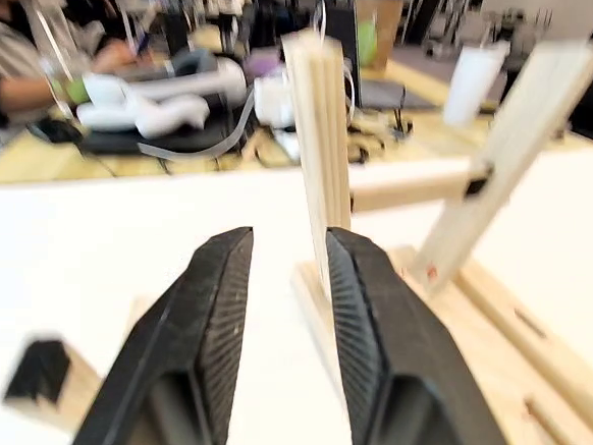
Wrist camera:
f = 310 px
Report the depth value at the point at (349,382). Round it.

Approx. 7 cm

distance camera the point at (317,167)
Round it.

Approx. 17 cm

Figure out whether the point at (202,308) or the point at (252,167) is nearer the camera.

The point at (202,308)

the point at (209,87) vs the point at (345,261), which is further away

The point at (209,87)

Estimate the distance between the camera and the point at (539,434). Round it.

Approx. 19 cm

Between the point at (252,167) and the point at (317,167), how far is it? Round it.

Approx. 32 cm

